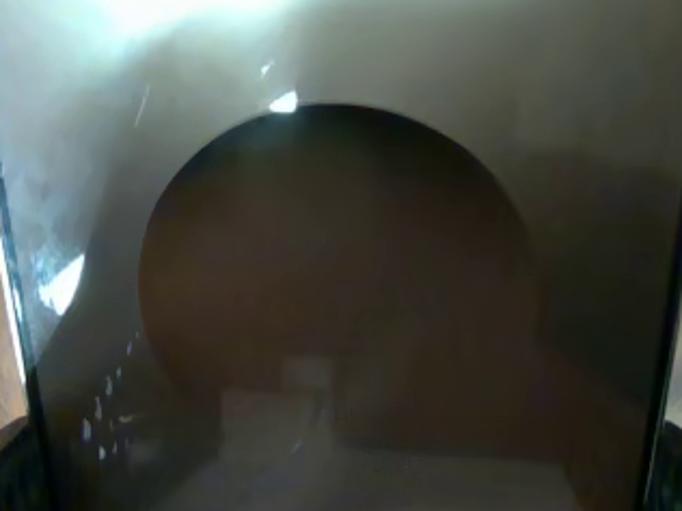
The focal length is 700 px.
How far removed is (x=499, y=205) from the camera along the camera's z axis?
0.257ft

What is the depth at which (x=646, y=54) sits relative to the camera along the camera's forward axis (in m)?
0.072

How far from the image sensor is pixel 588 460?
0.088 metres

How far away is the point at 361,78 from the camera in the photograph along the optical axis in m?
0.074

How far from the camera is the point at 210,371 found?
0.282 ft

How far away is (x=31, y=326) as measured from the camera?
0.085 meters

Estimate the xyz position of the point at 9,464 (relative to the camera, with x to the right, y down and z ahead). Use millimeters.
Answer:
(-37, 23, 81)

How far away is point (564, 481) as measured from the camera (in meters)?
0.089

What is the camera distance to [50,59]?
0.074m

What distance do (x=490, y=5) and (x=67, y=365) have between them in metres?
0.064

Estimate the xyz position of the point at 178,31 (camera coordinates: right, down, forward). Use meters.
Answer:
(-0.017, -0.024, 0.073)

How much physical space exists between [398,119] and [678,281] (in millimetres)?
38

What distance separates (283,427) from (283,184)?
0.101 ft

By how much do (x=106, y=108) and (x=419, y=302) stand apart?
4.1cm

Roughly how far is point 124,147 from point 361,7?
0.099 feet

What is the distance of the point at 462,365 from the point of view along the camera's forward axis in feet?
0.279

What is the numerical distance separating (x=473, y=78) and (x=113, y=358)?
0.053 meters

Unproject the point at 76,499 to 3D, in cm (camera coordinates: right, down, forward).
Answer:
(-3.4, 3.1, 9.2)
